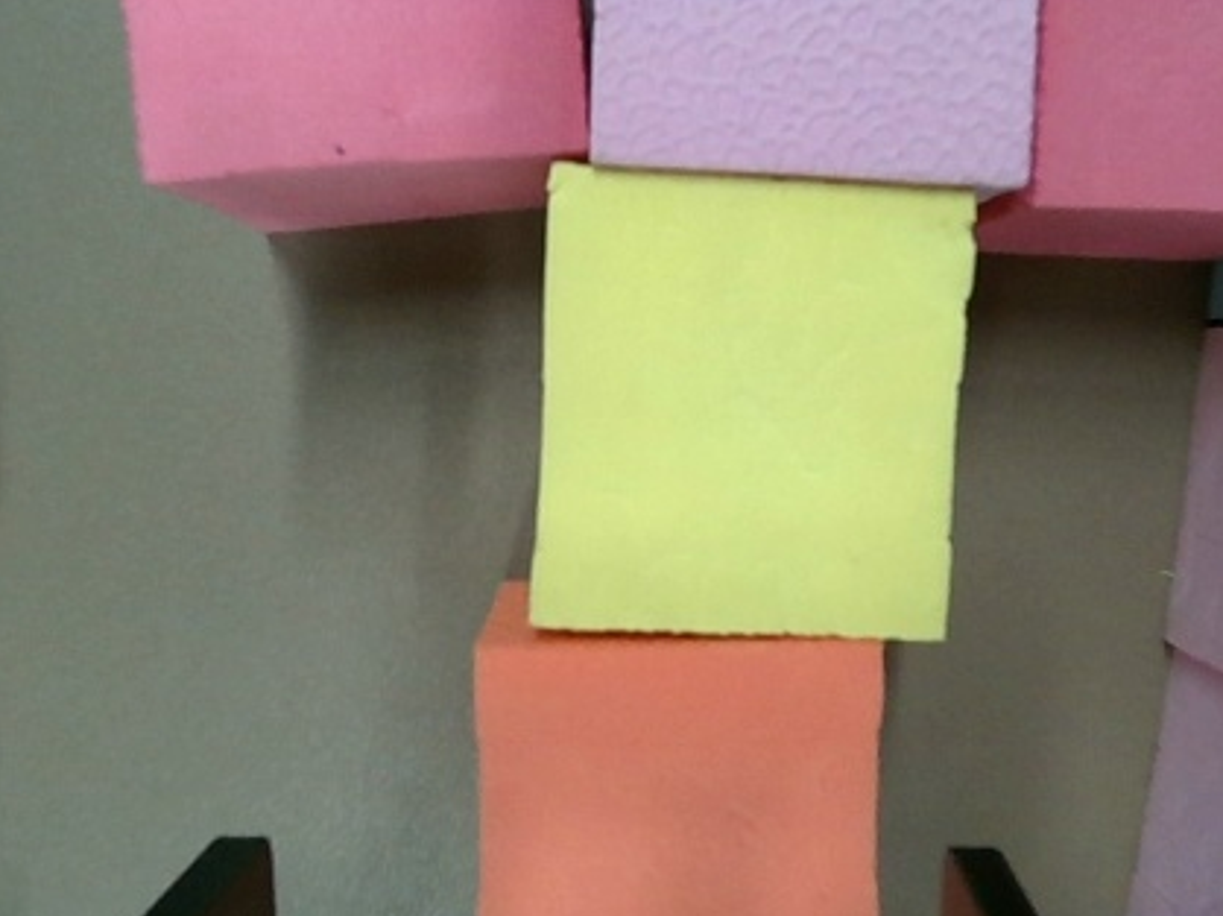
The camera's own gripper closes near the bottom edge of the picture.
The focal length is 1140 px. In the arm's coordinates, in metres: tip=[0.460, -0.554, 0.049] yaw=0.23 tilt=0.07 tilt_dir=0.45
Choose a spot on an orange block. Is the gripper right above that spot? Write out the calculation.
Orange block: pixel (674, 829)
Spot straight below the gripper: (610, 906)
Offset right in the image ≈ 0.009 m
Offset up in the image ≈ 0.012 m
Image right, in the arm's axes = (cos(yaw), sin(yaw)) = (cos(0.23), sin(0.23)) = (0.974, 0.228)
Image up, in the arm's axes = (-sin(yaw), cos(yaw)) = (-0.228, 0.974)
Move = offset right * image right + offset up * image up = 0.009 * (0.974, 0.228) + 0.012 * (-0.228, 0.974) = (0.006, 0.014) m
New position = tip + move = (0.460, -0.554) + (0.006, 0.014) = (0.466, -0.540) m
Distance to move = sqrt(0.006^2 + 0.014^2) = 0.015 m
Lined up (within 0.02 m)? 0.015 < 0.02, so yes
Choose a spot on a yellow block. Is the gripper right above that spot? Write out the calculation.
Yellow block: pixel (756, 399)
Spot straight below the gripper: (610, 906)
Offset right in the image ≈ 0.021 m
Offset up in the image ≈ 0.073 m
Image right, in the arm's axes = (cos(yaw), sin(yaw)) = (cos(0.23), sin(0.23)) = (0.974, 0.228)
Image up, in the arm's axes = (-sin(yaw), cos(yaw)) = (-0.228, 0.974)
Move = offset right * image right + offset up * image up = 0.021 * (0.974, 0.228) + 0.073 * (-0.228, 0.974) = (0.004, 0.076) m
New position = tip + move = (0.460, -0.554) + (0.004, 0.076) = (0.464, -0.478) m
Distance to move = sqrt(0.004^2 + 0.076^2) = 0.076 m
Lined up (within 0.02 m)? 0.076 >= 0.02, so no
